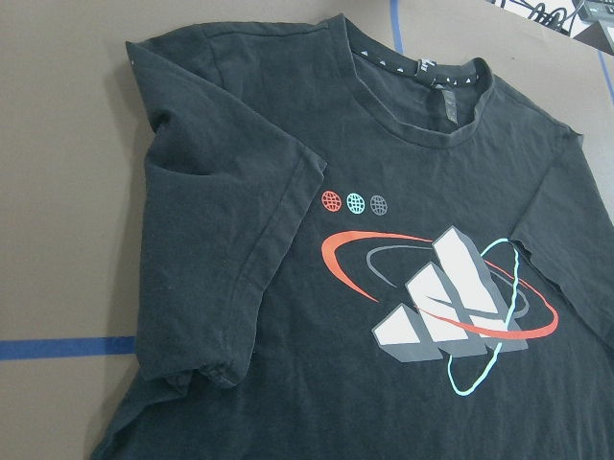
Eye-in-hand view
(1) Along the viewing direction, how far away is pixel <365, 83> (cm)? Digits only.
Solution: 40.7
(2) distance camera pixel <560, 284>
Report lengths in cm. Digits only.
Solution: 44.6
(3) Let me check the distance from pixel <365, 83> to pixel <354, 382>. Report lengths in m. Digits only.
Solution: 0.260
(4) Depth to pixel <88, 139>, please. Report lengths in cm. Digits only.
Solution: 28.3
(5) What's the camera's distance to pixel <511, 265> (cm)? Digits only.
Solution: 42.8
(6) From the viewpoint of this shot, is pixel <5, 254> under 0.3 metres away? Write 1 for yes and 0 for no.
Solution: 1
